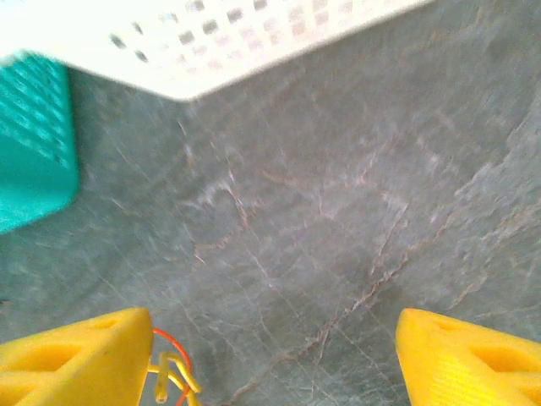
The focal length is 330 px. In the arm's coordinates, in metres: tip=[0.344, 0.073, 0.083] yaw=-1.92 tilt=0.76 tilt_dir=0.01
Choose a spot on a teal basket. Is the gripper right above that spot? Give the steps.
Teal basket: at (38, 156)
Where the gripper would land: (318, 308)
Offset right in the picture ≈ -0.134 m
Offset up in the picture ≈ 0.075 m
Picture right, in the arm's axes = (cos(yaw), sin(yaw)) = (cos(-1.92), sin(-1.92)) = (-0.342, -0.940)
Picture up, in the arm's axes = (-sin(yaw), cos(yaw)) = (0.940, -0.342)
Move = offset right × picture right + offset up × picture up = -0.134 × (-0.342, -0.940) + 0.075 × (0.940, -0.342) = (0.116, 0.100) m
Target = tip + move = (0.344, 0.073) + (0.116, 0.100) = (0.460, 0.173) m
Length of the move = √(0.116² + 0.100²) = 0.153 m
Lined up (within 0.02 m)? 0.153 ≥ 0.02, so no
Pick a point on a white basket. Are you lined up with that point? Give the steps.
White basket: at (181, 50)
Where the gripper would land: (318, 308)
Offset right in the picture ≈ -0.040 m
Offset up in the picture ≈ 0.103 m
Picture right, in the arm's axes = (cos(yaw), sin(yaw)) = (cos(-1.92), sin(-1.92)) = (-0.342, -0.940)
Picture up, in the arm's axes = (-sin(yaw), cos(yaw)) = (0.940, -0.342)
Move = offset right × picture right + offset up × picture up = -0.040 × (-0.342, -0.940) + 0.103 × (0.940, -0.342) = (0.110, 0.002) m
Target = tip + move = (0.344, 0.073) + (0.110, 0.002) = (0.454, 0.075) m
Length of the move = √(0.110² + 0.002²) = 0.110 m
Lined up (within 0.02 m)? 0.110 ≥ 0.02, so no
